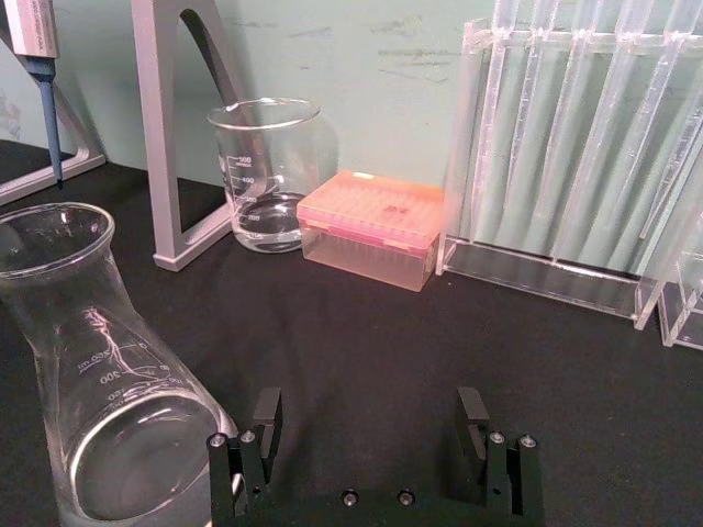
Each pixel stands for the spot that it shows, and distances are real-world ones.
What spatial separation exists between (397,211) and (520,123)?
11.7 centimetres

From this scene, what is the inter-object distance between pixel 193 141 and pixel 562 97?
0.392m

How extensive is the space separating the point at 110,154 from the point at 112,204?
147mm

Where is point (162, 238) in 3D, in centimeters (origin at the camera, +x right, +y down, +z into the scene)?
(-16.0, -2.1, 37.0)

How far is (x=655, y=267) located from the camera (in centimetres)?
31.8

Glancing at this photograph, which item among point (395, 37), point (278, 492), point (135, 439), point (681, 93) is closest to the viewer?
point (135, 439)

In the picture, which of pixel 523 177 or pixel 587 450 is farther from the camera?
pixel 523 177

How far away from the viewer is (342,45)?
371mm

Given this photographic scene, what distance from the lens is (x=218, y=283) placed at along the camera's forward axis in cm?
36.1

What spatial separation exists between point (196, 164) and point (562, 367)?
1.478ft

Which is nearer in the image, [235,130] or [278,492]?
[278,492]

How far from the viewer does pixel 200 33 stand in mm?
350

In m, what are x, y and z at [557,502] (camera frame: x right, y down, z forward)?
(0.101, 0.116, 0.208)

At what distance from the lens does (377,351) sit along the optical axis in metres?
0.293

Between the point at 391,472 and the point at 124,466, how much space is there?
126 mm

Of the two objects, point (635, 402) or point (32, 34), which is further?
point (32, 34)

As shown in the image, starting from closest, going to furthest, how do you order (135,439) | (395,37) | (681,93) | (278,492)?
1. (135,439)
2. (278,492)
3. (681,93)
4. (395,37)

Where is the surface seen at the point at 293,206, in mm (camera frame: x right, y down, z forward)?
(-48, -50, 379)

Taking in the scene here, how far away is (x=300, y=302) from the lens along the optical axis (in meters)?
0.339

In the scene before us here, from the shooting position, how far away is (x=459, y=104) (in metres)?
0.313

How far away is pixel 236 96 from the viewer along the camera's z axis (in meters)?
0.399

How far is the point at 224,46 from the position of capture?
1.214ft

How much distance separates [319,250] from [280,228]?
40 millimetres
